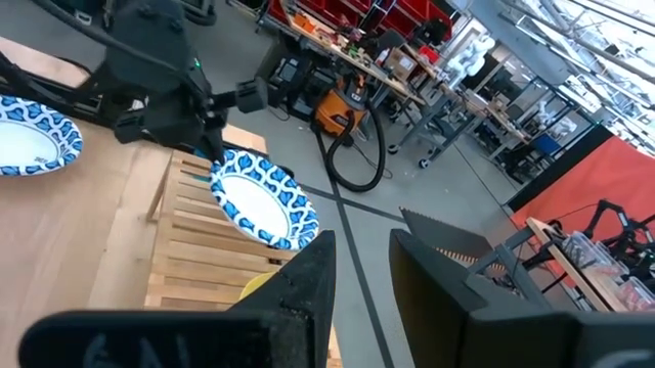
### Distance between end-effector fingertips and the blue-patterned dish at column 264, row 203? Tell me briefly.
428 mm away.

